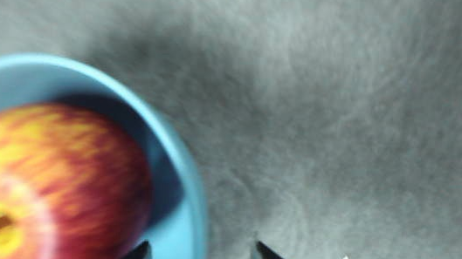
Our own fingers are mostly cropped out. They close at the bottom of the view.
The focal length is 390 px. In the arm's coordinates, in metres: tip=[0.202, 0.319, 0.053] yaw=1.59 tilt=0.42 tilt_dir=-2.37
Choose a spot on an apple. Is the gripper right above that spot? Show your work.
Apple: at (31, 202)
Spot straight below the gripper: (203, 250)
Error right in the image: about -0.048 m
Error up in the image: about 0.017 m
Image right, in the arm's axes = (cos(yaw), sin(yaw)) = (cos(1.59), sin(1.59)) = (-0.019, 1.000)
Image up, in the arm's axes = (-sin(yaw), cos(yaw)) = (-1.000, -0.019)
Move = error right * image right + error up * image up = -0.048 * (-0.019, 1.000) + 0.017 * (-1.000, -0.019) = (-0.016, -0.048) m
Goal = tip + move = (0.202, 0.319) + (-0.016, -0.048) = (0.186, 0.271) m
Distance to move = sqrt((-0.016)^2 + (-0.048)^2) = 0.051 m
Lined up (within 0.02 m)? 0.051 >= 0.02, so no
